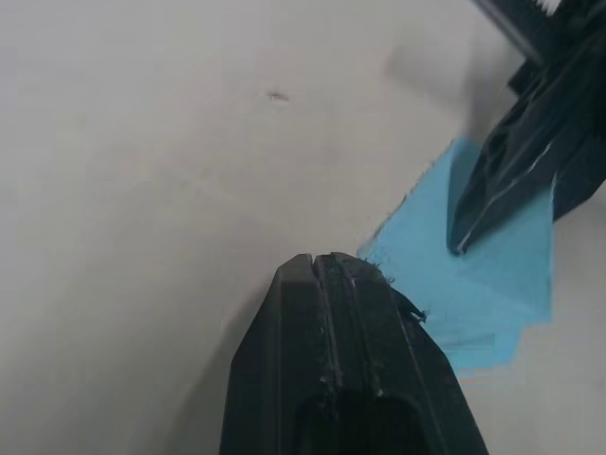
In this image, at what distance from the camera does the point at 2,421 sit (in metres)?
0.084

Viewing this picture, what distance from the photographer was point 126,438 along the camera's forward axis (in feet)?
0.284

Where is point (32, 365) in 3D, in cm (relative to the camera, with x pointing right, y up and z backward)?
(-6.2, -3.1, -9.1)

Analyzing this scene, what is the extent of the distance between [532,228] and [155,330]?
0.111 meters

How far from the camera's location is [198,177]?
0.130 metres

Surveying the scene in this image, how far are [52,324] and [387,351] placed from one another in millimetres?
81

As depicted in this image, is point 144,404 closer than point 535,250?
Yes

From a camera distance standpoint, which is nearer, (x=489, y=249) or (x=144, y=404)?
(x=144, y=404)

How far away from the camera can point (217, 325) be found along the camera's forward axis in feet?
0.342

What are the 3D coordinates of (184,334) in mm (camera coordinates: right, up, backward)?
(-29, -27, -101)

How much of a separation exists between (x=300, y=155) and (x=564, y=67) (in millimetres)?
83

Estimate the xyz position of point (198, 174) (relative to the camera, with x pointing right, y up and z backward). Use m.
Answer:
(-0.033, 0.017, -0.131)

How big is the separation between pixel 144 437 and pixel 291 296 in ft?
0.166

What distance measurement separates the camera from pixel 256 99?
157mm

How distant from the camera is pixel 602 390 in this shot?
11.3cm

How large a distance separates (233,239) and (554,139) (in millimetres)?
94

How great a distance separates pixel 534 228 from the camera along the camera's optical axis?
126mm

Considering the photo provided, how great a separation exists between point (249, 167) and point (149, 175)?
0.103 feet

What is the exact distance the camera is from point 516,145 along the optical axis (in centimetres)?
12.0

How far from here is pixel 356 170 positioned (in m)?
0.144

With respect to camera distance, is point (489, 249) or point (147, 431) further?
point (489, 249)
